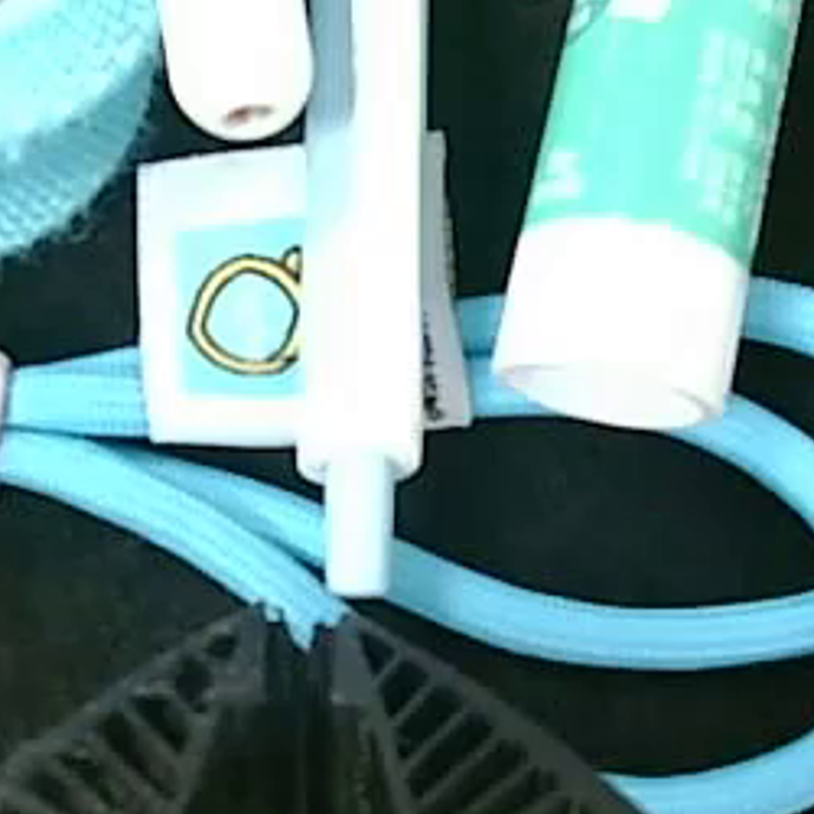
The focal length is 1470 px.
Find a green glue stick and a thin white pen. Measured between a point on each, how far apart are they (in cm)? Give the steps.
Green glue stick: at (688, 47), depth ≈ 12.5 cm
Thin white pen: at (366, 170), depth ≈ 12.7 cm
Offset across the image ≈ 2.9 cm
Depth offset = 12.7 − 12.5 = 0.2 cm
Distance = √(offset across the image² + depth offset²) = √(2.9² + 0.2²) = 2.9 cm
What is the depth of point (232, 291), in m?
0.137
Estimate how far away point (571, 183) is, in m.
0.126
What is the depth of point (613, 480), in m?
0.143
